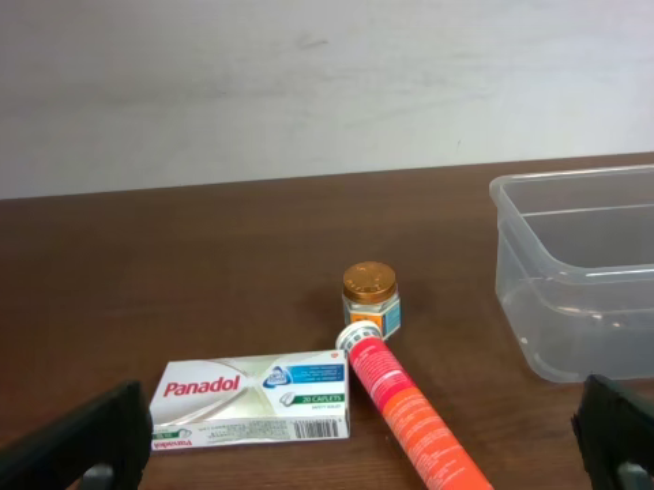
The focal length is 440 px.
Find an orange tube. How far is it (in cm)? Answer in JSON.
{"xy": [410, 422], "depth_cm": 24.7}
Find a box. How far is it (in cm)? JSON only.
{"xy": [262, 399], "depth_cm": 26.6}
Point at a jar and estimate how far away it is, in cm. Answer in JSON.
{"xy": [371, 297], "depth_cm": 31.6}
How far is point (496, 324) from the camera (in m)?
0.349
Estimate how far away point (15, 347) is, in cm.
36.2
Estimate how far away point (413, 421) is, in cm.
24.7
